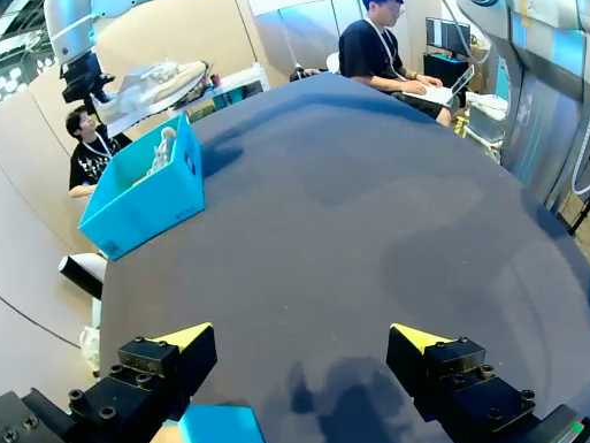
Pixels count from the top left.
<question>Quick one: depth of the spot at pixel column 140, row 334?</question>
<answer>About 0.348 m.</answer>
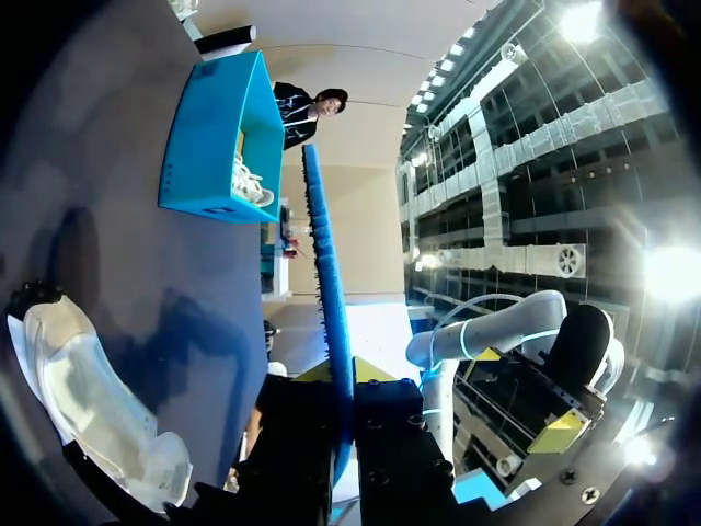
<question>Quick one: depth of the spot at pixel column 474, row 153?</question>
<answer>About 4.493 m.</answer>
